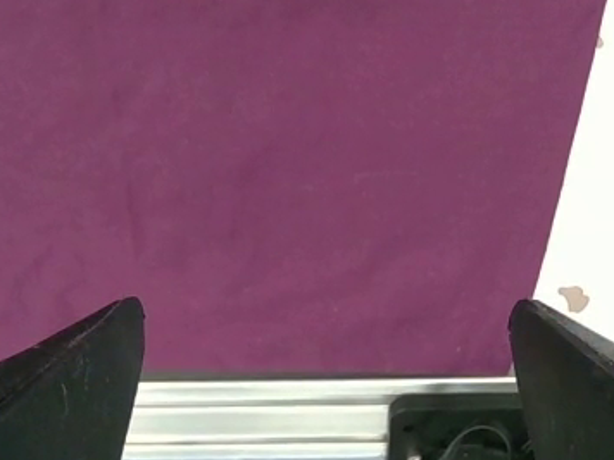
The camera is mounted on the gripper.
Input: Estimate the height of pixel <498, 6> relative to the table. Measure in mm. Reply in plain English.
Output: Its height is 0 mm.
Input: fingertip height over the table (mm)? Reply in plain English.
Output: The tips are 133 mm up.
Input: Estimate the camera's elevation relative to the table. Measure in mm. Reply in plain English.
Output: The camera is at 249 mm.
